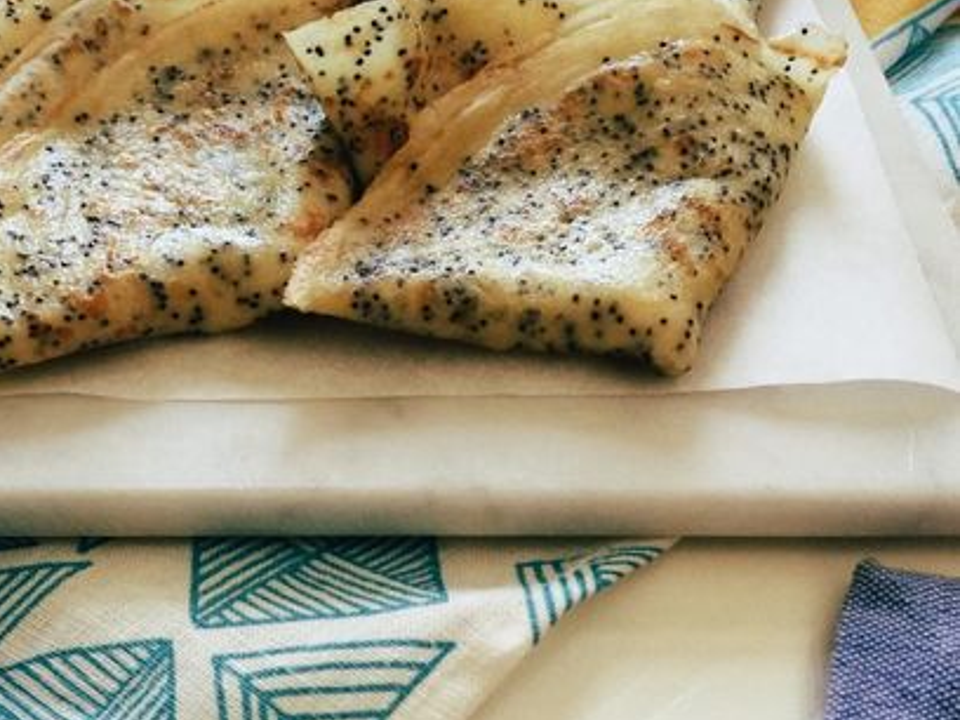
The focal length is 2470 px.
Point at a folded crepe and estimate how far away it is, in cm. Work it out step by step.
Position in the image: (582, 184)
Edge pixels: (314, 311), (841, 52)
Apparent size = √((841 - 314)² + (311 - 52)²) = 587 px
Actual size ≈ 13.0 cm
Distance = focal length · actual size / apparent size = 2470 · 13.0 / 587 = 54.7 cm
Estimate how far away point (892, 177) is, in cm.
58.1
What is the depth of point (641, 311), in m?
0.51
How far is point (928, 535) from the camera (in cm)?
50.1
